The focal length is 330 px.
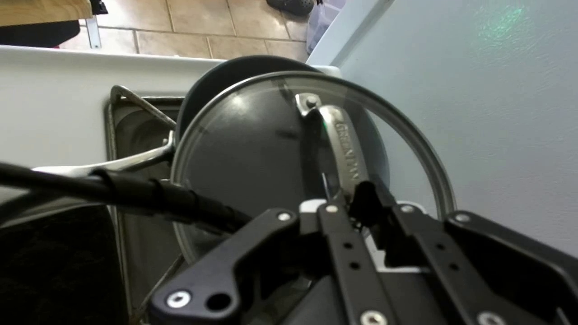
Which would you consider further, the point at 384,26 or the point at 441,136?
the point at 384,26

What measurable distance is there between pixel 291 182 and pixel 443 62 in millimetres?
275

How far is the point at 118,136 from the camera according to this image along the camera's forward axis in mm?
316

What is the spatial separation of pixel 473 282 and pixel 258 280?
6.2 cm

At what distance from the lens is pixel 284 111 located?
0.661 ft

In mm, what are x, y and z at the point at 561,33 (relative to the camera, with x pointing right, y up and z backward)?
(228, 110, -280)

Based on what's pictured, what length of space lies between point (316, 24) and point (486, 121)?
1.51 meters

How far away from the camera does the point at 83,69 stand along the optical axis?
1.061 ft

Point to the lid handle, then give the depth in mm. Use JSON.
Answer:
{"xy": [349, 144], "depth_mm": 163}

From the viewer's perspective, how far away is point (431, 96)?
0.39 metres

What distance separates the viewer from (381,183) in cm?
15.8

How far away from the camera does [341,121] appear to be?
16.8 cm

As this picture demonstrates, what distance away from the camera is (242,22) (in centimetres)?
172.2

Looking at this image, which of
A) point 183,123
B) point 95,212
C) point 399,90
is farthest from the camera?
point 399,90

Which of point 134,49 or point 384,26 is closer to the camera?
point 384,26

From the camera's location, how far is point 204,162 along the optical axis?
0.620 feet

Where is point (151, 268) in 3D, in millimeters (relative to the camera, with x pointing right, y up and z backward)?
(-122, -91, -287)

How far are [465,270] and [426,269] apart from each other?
1.0 centimetres
